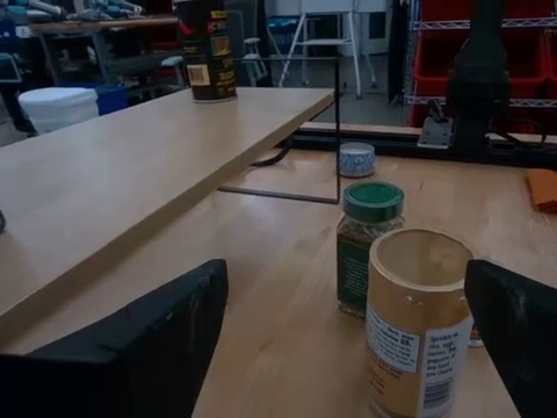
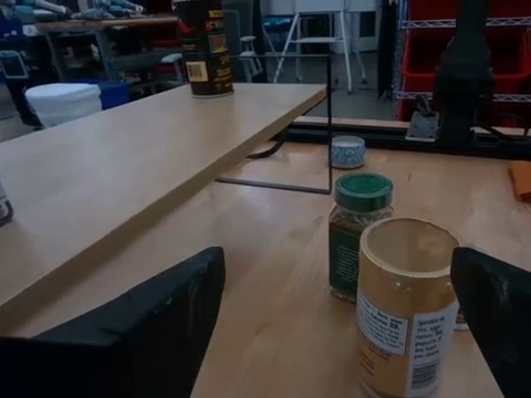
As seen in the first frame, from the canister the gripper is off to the left.
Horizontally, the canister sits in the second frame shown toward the right.
